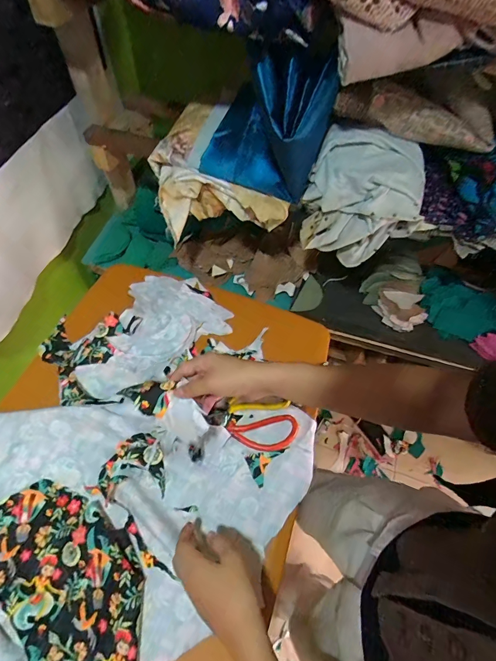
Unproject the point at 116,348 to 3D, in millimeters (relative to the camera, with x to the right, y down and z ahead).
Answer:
(-223, 30, 604)

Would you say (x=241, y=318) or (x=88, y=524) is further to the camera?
(x=241, y=318)

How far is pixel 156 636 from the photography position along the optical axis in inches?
16.72

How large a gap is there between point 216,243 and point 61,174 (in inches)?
14.58

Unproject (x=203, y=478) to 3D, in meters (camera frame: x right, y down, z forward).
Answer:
(-0.064, 0.216, 0.519)

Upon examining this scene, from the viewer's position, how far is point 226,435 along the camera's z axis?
1.791 feet

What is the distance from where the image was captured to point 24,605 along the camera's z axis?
17.10 inches

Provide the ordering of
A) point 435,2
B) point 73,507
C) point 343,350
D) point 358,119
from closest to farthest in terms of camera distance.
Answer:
point 435,2, point 73,507, point 358,119, point 343,350

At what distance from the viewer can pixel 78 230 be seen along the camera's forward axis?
887 millimetres

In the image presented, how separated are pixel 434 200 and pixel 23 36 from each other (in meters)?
0.730

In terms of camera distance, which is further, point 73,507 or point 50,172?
point 50,172

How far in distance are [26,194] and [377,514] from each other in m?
0.844

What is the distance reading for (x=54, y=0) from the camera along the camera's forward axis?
0.508m

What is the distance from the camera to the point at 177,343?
62.5 cm

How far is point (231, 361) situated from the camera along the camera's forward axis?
1.368ft

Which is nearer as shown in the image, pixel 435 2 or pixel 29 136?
pixel 435 2

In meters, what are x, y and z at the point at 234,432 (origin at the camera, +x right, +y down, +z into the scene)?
(-0.021, 0.159, 0.555)

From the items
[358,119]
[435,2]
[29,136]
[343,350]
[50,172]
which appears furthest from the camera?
[343,350]

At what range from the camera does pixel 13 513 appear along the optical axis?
1.592ft

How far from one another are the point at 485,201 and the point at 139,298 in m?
0.596

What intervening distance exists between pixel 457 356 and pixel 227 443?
21.03 inches

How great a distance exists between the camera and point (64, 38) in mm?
623

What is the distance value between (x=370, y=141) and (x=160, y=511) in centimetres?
63.3
